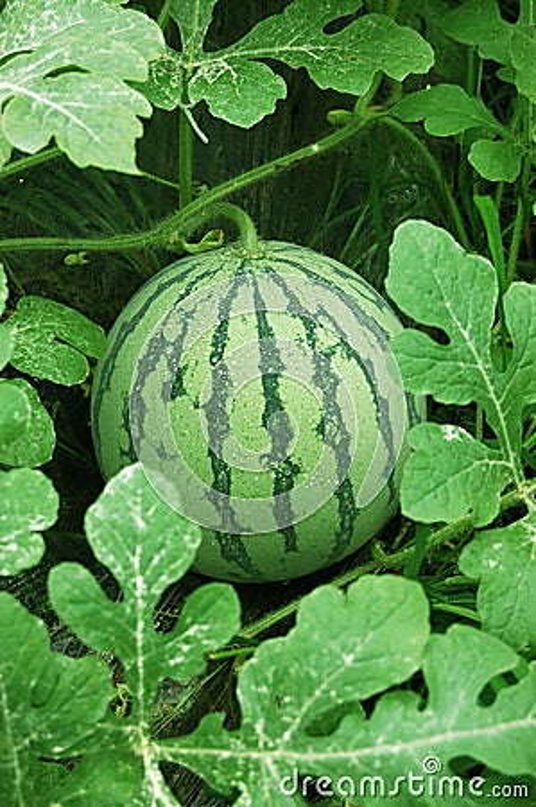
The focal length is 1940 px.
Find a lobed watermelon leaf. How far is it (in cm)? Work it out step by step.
Pixel: (466, 119)
Edges: (411, 94), (520, 167)
Size in pixels = √((520 - 411)² + (167 - 94)²) = 131 px
Physical size ≈ 9.2 cm
Depth = focal length · physical size / size in pixels = 1940 · 9.2 / 131 = 136.2 cm
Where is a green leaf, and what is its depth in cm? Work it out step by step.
Pixel: (305, 689)
Edges: (207, 779), (416, 585)
Size in pixels = √((416 - 207)² + (779 - 585)²) = 285 px
Physical size ≈ 14.8 cm
Depth = focal length · physical size / size in pixels = 1940 · 14.8 / 285 = 100.7 cm
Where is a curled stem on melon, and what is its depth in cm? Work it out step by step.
Pixel: (228, 214)
Edges: (171, 223), (255, 230)
Size in pixels = √((255 - 171)² + (230 - 223)²) = 84 px
Physical size ≈ 5.8 cm
Depth = focal length · physical size / size in pixels = 1940 · 5.8 / 84 = 134.0 cm
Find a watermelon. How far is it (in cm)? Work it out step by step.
Pixel: (260, 407)
Edges: (181, 260), (339, 558)
Size in pixels = √((339 - 181)² + (558 - 260)²) = 337 px
Physical size ≈ 22.5 cm
Depth = focal length · physical size / size in pixels = 1940 · 22.5 / 337 = 129.5 cm
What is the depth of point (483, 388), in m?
1.132
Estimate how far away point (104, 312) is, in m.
1.526
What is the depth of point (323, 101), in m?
1.601
